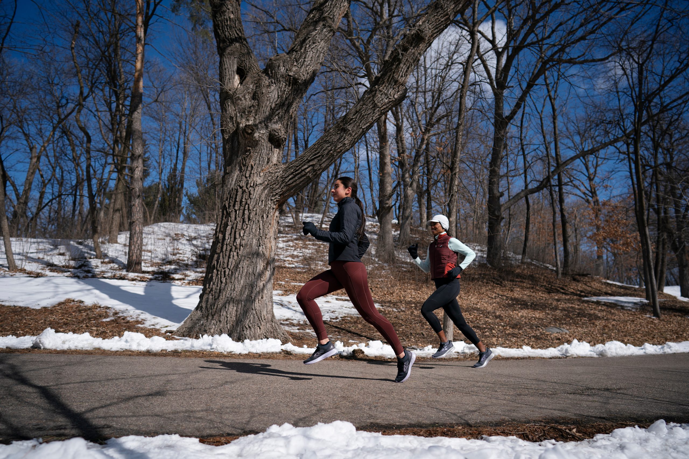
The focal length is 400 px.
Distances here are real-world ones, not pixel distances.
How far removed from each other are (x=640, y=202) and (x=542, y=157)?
6584 mm

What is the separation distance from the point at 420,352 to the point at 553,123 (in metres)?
18.7

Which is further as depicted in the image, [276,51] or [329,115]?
[329,115]

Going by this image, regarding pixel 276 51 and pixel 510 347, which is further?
pixel 276 51

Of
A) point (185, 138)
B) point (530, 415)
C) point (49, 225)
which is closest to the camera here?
point (530, 415)

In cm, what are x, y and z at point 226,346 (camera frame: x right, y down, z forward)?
(-162, 160, 548)

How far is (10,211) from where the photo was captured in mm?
32500

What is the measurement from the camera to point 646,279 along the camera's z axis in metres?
15.7

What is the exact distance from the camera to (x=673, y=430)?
2668mm

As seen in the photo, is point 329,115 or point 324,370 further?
point 329,115

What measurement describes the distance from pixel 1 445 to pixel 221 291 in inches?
152

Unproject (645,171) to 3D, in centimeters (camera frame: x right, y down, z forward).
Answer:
(1235, -238, 1639)

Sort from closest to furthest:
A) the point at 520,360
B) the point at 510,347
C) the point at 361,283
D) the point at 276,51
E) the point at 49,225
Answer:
the point at 361,283 → the point at 520,360 → the point at 510,347 → the point at 276,51 → the point at 49,225

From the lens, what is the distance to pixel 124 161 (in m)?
18.6

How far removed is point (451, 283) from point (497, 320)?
19.9 feet

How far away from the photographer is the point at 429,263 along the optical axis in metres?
5.60

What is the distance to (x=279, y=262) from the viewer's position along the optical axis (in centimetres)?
1598

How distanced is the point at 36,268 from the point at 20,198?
16.5 metres

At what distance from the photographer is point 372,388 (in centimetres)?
371

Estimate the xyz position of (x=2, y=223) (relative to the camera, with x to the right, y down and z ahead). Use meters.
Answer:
(-8.85, -0.16, 10.31)

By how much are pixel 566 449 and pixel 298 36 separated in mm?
6582

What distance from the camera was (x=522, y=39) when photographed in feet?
46.9

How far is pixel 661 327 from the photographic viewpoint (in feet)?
37.4
